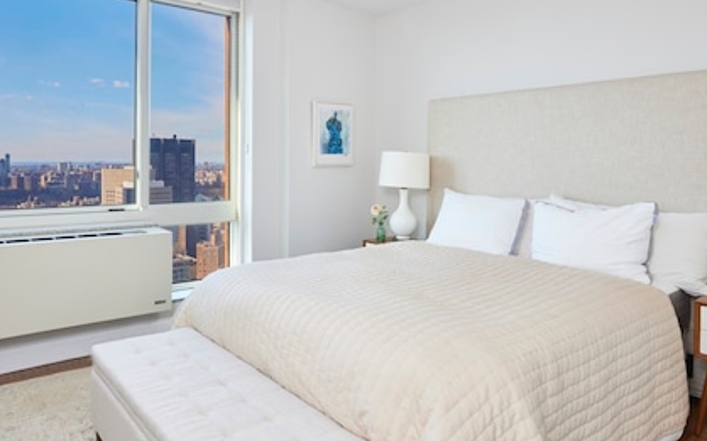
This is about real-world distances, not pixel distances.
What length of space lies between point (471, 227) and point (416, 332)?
1.81m

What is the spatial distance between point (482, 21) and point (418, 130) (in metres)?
0.98

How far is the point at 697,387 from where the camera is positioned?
2.93 meters

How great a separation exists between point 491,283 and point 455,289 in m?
0.23

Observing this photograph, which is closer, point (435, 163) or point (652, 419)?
point (652, 419)

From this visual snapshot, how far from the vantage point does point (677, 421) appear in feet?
7.64

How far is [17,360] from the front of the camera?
291 centimetres

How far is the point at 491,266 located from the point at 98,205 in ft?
8.69

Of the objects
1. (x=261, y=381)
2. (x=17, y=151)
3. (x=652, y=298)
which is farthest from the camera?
(x=17, y=151)

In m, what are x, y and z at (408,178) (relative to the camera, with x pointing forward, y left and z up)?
(3.87, -0.40, 0.33)

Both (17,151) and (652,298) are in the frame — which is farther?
(17,151)

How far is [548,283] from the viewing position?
241cm

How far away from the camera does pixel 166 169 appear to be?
12.1 feet

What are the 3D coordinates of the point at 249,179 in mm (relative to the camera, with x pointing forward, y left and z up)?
(3901, 835, 326)

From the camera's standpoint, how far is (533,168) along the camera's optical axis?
11.4ft

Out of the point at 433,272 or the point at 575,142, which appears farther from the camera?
the point at 575,142

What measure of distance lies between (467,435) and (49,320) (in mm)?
2624

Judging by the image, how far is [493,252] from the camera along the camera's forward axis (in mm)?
3222

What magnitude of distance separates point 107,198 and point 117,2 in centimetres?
143

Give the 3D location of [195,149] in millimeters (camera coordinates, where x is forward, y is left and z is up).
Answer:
(3852, 1268, 569)

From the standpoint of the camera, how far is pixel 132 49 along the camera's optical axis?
11.4 feet

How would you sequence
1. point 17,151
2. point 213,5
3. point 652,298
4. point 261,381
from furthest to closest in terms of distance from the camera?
point 213,5 → point 17,151 → point 652,298 → point 261,381

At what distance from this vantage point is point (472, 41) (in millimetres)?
3813
